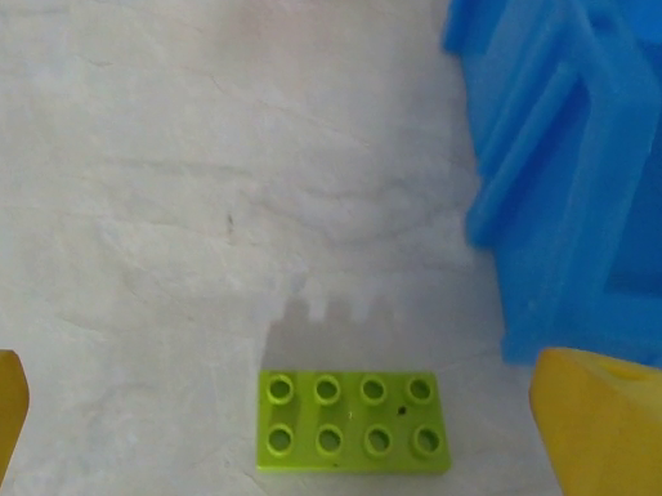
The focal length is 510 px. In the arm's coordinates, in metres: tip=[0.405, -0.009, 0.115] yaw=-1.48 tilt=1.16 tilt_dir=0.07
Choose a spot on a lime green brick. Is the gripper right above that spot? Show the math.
Lime green brick: at (352, 441)
Spot straight below the gripper: (265, 476)
Gap right in the image ≈ 0.029 m
Gap up in the image ≈ 0.010 m
Image right, in the arm's axes = (cos(yaw), sin(yaw)) = (cos(-1.48), sin(-1.48)) = (0.091, -0.996)
Image up, in the arm's axes = (-sin(yaw), cos(yaw)) = (0.996, 0.091)
Move = gap right × image right + gap up × image up = 0.029 × (0.091, -0.996) + 0.010 × (0.996, 0.091) = (0.013, -0.028) m
New position = tip + move = (0.405, -0.009) + (0.013, -0.028) = (0.418, -0.037) m
Distance to move = √(0.013² + (-0.028)²) = 0.031 m
Lined up (within 0.02 m)? 0.031 ≥ 0.02, so no
